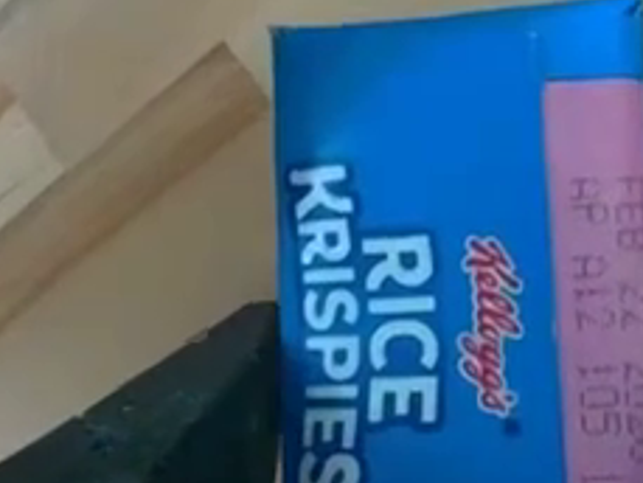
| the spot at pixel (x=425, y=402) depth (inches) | 3.5 |
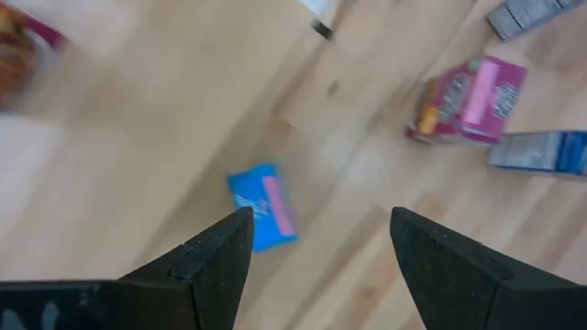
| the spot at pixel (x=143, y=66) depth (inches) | 8.7 |
